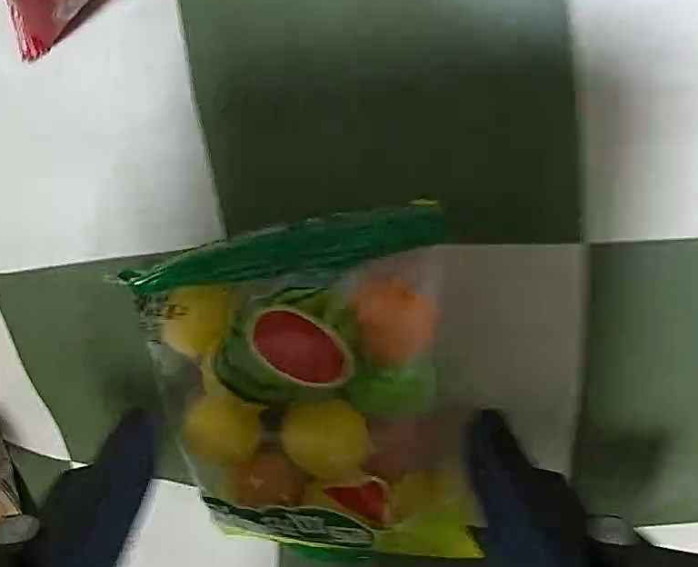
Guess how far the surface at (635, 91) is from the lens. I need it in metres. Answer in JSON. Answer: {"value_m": 0.087}
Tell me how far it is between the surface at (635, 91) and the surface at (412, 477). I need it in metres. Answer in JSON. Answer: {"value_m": 0.091}
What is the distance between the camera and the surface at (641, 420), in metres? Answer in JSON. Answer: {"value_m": 0.110}
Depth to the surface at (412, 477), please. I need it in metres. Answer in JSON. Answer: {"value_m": 0.120}
